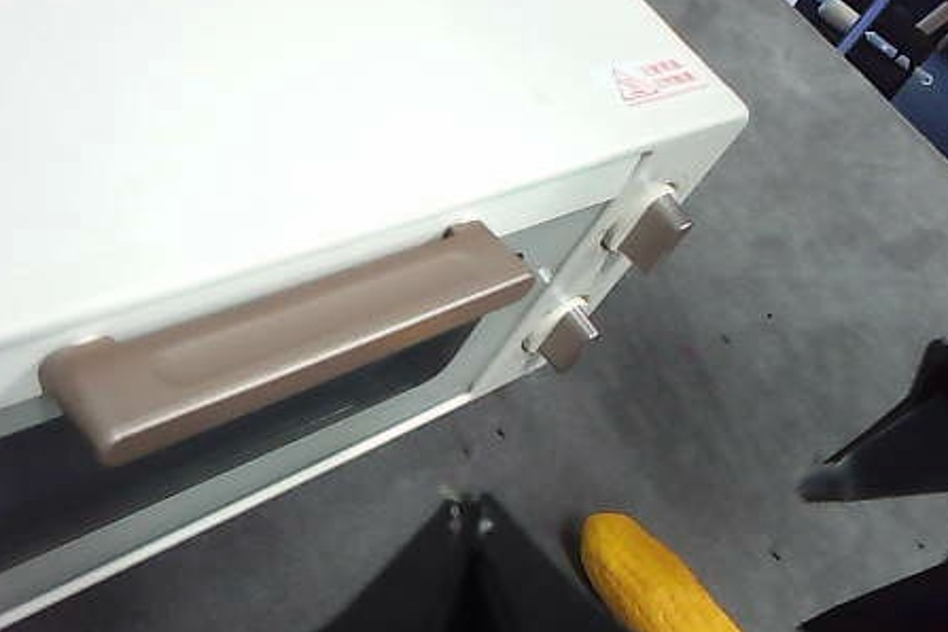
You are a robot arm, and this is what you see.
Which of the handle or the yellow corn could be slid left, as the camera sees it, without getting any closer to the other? The handle
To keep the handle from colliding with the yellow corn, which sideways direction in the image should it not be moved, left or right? Right
